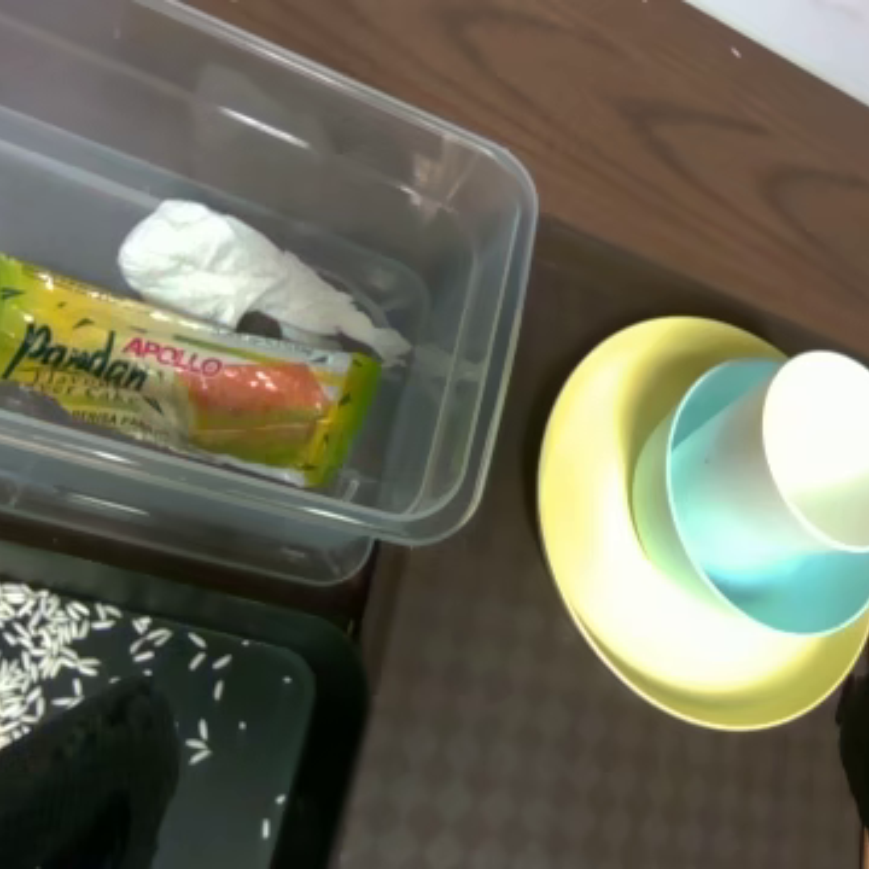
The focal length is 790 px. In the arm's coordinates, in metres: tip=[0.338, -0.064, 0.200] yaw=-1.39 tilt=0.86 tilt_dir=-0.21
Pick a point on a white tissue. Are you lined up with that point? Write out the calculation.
White tissue: pixel (247, 273)
Spot straight below the gripper: (256, 698)
Offset right in the image ≈ -0.022 m
Offset up in the image ≈ 0.145 m
Image right, in the arm's axes = (cos(yaw), sin(yaw)) = (cos(-1.39), sin(-1.39)) = (0.180, -0.984)
Image up, in the arm's axes = (-sin(yaw), cos(yaw)) = (0.984, 0.180)
Move = offset right * image right + offset up * image up = -0.022 * (0.180, -0.984) + 0.145 * (0.984, 0.180) = (0.139, 0.048) m
New position = tip + move = (0.338, -0.064) + (0.139, 0.048) = (0.477, -0.016) m
Distance to move = sqrt(0.139^2 + 0.048^2) = 0.147 m
Lined up (within 0.02 m)? 0.147 >= 0.02, so no
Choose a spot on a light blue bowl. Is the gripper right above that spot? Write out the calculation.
Light blue bowl: pixel (768, 590)
Spot straight below the gripper: (256, 698)
Offset right in the image ≈ 0.200 m
Offset up in the image ≈ 0.046 m
Image right, in the arm's axes = (cos(yaw), sin(yaw)) = (cos(-1.39), sin(-1.39)) = (0.180, -0.984)
Image up, in the arm's axes = (-sin(yaw), cos(yaw)) = (0.984, 0.180)
Move = offset right * image right + offset up * image up = 0.200 * (0.180, -0.984) + 0.046 * (0.984, 0.180) = (0.081, -0.189) m
New position = tip + move = (0.338, -0.064) + (0.081, -0.189) = (0.419, -0.253) m
Distance to move = sqrt(0.081^2 + (-0.189)^2) = 0.206 m
Lined up (within 0.02 m)? 0.206 >= 0.02, so no
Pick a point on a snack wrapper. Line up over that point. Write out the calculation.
Snack wrapper: pixel (160, 363)
Spot straight below the gripper: (256, 698)
Offset right in the image ≈ -0.046 m
Offset up in the image ≈ 0.109 m
Image right, in the arm's axes = (cos(yaw), sin(yaw)) = (cos(-1.39), sin(-1.39)) = (0.180, -0.984)
Image up, in the arm's axes = (-sin(yaw), cos(yaw)) = (0.984, 0.180)
Move = offset right * image right + offset up * image up = -0.046 * (0.180, -0.984) + 0.109 * (0.984, 0.180) = (0.099, 0.065) m
New position = tip + move = (0.338, -0.064) + (0.099, 0.065) = (0.437, 0.001) m
Distance to move = sqrt(0.099^2 + 0.065^2) = 0.118 m
Lined up before the move (within 0.02 m)? 0.118 >= 0.02, so no
